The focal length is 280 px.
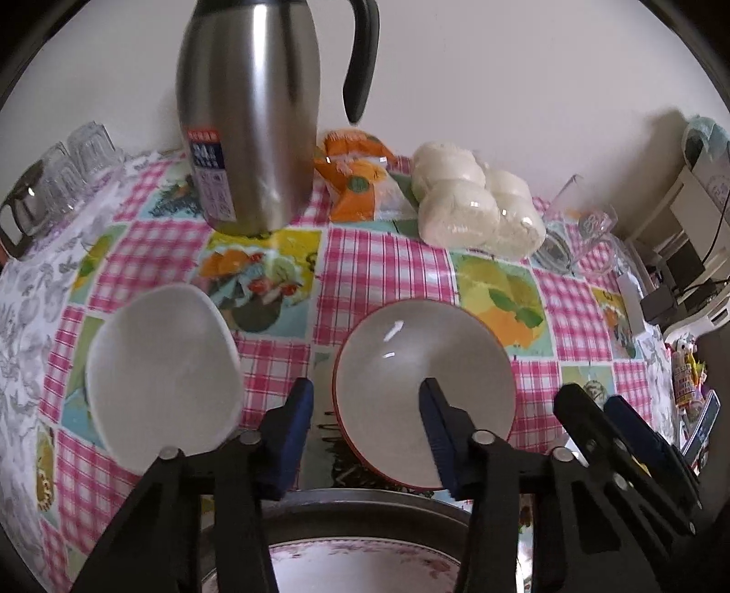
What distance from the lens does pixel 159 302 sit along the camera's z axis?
14.7cm

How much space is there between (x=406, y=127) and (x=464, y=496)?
42.0 cm

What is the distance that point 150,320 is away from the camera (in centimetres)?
15.0

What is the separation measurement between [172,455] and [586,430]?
0.155 metres

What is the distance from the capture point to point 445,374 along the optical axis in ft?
0.625

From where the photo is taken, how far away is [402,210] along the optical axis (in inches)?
10.56

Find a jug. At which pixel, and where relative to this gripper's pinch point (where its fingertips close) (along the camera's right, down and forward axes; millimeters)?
(249, 114), offset (-81, -176, 19)

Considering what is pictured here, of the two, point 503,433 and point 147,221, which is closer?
point 503,433

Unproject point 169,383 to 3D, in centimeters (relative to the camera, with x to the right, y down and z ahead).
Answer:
(-14.1, 5.1, 16.4)

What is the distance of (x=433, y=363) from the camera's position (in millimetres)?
194

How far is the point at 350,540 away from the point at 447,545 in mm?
54

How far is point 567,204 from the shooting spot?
0.802 ft

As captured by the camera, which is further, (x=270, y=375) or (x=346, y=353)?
(x=270, y=375)

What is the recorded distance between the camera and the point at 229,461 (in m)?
0.065

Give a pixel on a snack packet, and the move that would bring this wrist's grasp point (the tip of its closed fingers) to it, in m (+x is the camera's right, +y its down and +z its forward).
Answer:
(356, 183), offset (-0.007, -0.159, 0.115)

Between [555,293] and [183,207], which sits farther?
[555,293]

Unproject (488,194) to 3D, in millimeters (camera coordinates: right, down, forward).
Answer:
(118, -113, 229)

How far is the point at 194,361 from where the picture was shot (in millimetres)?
172

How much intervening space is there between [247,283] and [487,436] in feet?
0.702
